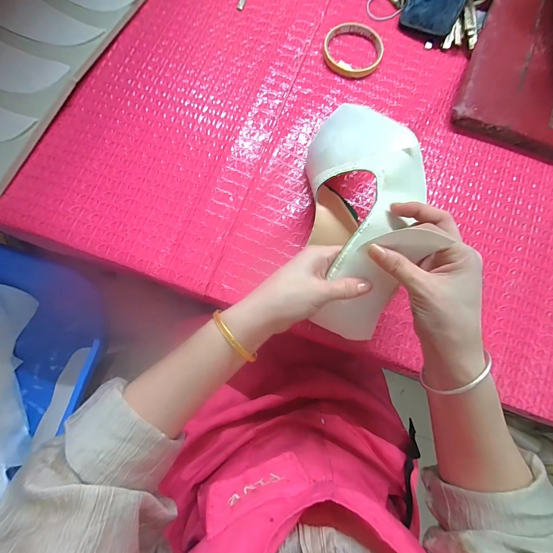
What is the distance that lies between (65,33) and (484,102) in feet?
1.883

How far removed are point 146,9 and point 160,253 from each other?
1.260 feet

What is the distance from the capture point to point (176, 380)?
21.3 centimetres

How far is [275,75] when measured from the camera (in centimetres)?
39.0

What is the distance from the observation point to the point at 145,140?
1.206ft

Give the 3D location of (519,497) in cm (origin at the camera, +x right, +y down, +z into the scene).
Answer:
(19.4, 17.7, 22.0)

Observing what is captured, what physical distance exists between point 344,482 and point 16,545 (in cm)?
30.0

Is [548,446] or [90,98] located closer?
[90,98]

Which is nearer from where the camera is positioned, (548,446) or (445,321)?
(445,321)

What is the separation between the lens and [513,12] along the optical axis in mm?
399

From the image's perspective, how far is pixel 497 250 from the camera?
0.347 m

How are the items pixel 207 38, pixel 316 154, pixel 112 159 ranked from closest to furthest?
1. pixel 316 154
2. pixel 112 159
3. pixel 207 38

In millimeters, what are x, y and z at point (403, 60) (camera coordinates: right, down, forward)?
(188, -320, 407)

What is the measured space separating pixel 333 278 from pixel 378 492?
0.904ft

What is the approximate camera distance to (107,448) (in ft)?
0.657

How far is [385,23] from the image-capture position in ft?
1.363

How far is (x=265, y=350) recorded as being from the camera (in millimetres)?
485

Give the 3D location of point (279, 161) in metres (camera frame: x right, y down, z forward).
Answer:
(0.004, -0.153, 0.365)

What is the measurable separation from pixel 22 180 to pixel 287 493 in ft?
1.553

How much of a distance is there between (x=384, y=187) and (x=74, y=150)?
1.284ft

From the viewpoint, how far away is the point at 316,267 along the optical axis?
0.763 ft

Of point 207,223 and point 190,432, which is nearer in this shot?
point 207,223

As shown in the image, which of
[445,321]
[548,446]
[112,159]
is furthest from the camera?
[548,446]
